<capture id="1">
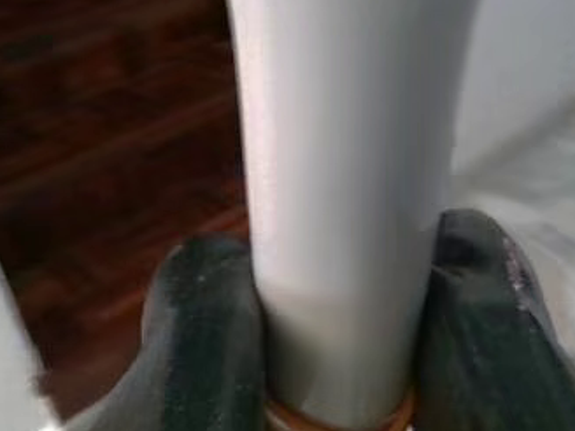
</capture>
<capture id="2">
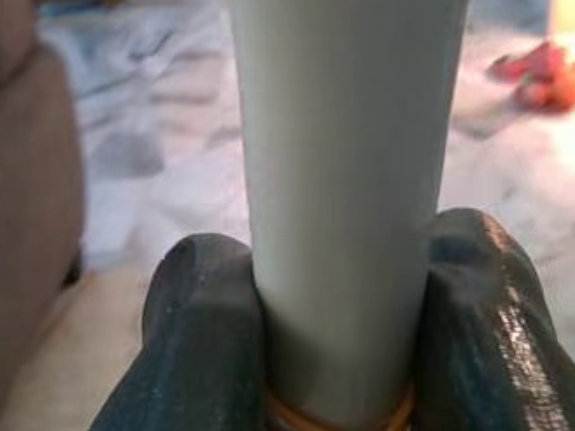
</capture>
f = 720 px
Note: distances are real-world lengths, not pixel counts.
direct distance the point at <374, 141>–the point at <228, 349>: 1 in
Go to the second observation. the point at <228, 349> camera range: 3 in
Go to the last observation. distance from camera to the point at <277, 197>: 3 in
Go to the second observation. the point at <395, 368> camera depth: 3 in
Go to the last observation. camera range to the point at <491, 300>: 3 in
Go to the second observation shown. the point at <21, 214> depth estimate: 38 in
